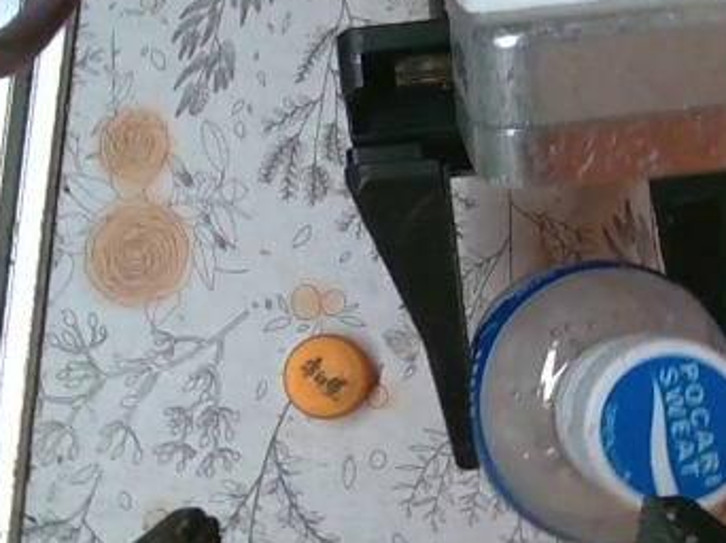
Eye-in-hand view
If the image were wrongly displayed as its mirror image, which way would one look from the orange cap at 332,376 to find the Pocari Sweat bottle at 546,459, right or left?
(A) right (B) left
-> B
If they were exactly equal in size, which would fill more of the frame: the Pocari Sweat bottle at 546,459 or the orange cap at 332,376?
(A) the orange cap (B) the Pocari Sweat bottle
-> B
